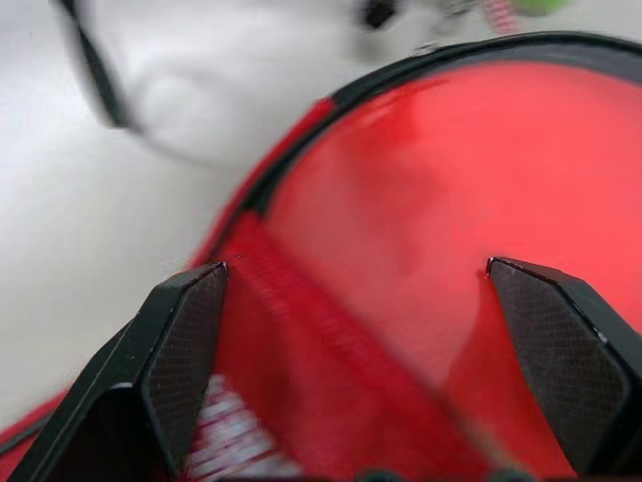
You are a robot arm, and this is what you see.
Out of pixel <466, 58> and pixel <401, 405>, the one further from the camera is pixel <466, 58>.
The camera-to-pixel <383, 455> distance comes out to 8 centimetres.
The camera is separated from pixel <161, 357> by 6 centimetres.
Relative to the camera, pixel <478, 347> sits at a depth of 10 centimetres.
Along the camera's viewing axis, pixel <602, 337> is 6 centimetres out.
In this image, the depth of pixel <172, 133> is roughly 15 centimetres.
